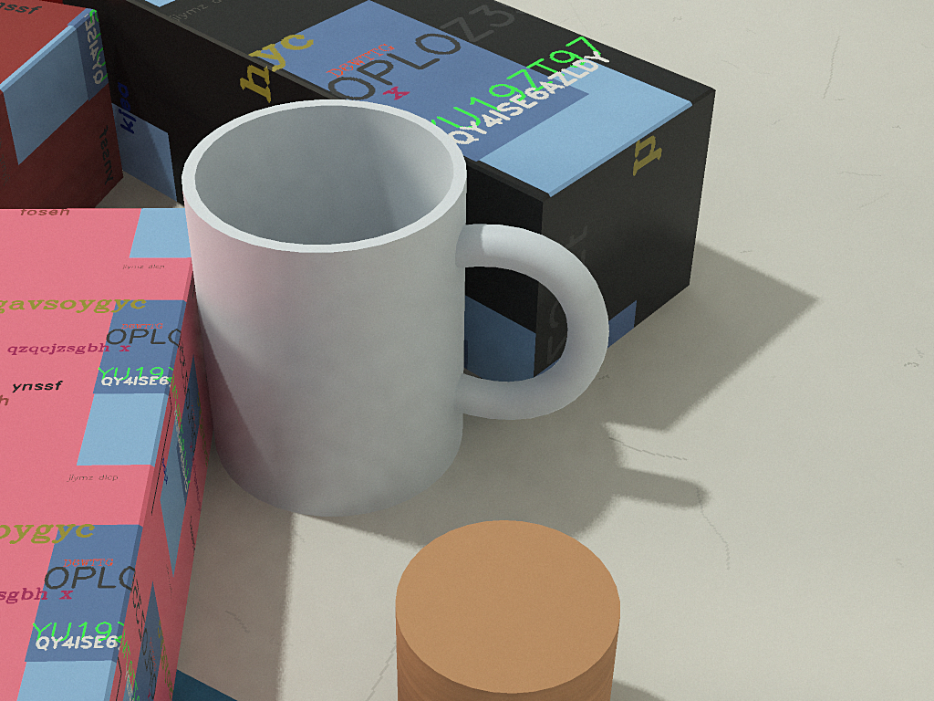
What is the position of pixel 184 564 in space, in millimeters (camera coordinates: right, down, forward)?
(-66, 50, 342)

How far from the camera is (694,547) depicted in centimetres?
36.2

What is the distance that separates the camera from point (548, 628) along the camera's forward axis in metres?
0.29

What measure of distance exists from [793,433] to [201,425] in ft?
0.52

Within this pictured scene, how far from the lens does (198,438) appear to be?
364 millimetres

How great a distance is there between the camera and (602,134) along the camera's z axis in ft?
1.25

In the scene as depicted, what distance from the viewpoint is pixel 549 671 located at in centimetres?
27.9

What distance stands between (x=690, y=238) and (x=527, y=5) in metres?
0.20

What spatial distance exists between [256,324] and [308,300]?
16mm

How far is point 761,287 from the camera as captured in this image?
445mm

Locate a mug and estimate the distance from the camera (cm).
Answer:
(359,319), 33.0 cm

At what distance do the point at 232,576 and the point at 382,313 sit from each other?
0.250ft

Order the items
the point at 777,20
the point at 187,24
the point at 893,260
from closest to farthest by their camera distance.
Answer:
the point at 187,24
the point at 893,260
the point at 777,20

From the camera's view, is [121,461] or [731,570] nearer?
[121,461]

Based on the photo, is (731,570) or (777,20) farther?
(777,20)

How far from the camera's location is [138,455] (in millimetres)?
306

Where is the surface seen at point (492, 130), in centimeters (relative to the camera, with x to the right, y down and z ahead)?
(0.7, -5.7, 38.2)

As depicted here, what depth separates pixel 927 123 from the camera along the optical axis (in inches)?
20.58
